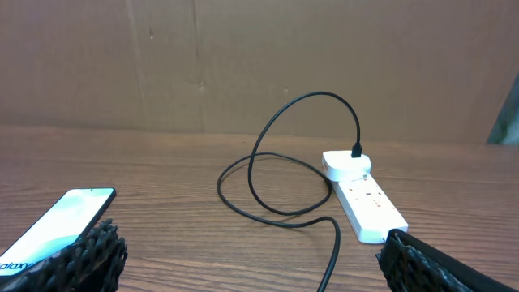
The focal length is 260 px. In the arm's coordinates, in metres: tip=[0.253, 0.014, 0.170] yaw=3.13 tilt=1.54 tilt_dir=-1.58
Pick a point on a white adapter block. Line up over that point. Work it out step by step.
White adapter block: pixel (345, 167)
Where the gripper would land: below the picture
Offset right in the picture ≈ 0.132 m
Offset up in the picture ≈ 0.271 m
Picture right, in the arm's axes = (cos(yaw), sin(yaw)) = (cos(3.13), sin(3.13)) = (-1.000, 0.012)
Picture up, in the arm's axes = (-sin(yaw), cos(yaw)) = (-0.012, -1.000)
Move = offset right * picture right + offset up * picture up = 0.132 * (-1.000, 0.012) + 0.271 * (-0.012, -1.000) = (-0.135, -0.269) m
New position = tip + move = (0.253, 0.014) + (-0.135, -0.269) = (0.118, -0.255) m
Distance to move = sqrt((-0.135)^2 + (-0.269)^2) = 0.301 m
Already lined up (within 0.02 m)? 0.301 >= 0.02, so no
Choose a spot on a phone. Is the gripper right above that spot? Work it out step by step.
Phone: pixel (67, 222)
Where the gripper would land: below the picture
Offset right in the picture ≈ -0.251 m
Offset up in the picture ≈ 0.193 m
Picture right, in the arm's axes = (cos(yaw), sin(yaw)) = (cos(3.13), sin(3.13)) = (-1.000, 0.012)
Picture up, in the arm's axes = (-sin(yaw), cos(yaw)) = (-0.012, -1.000)
Move = offset right * picture right + offset up * picture up = -0.251 * (-1.000, 0.012) + 0.193 * (-0.012, -1.000) = (0.249, -0.196) m
New position = tip + move = (0.253, 0.014) + (0.249, -0.196) = (0.502, -0.182) m
Distance to move = sqrt(0.249^2 + (-0.196)^2) = 0.317 m
Lined up (within 0.02 m)? 0.317 >= 0.02, so no
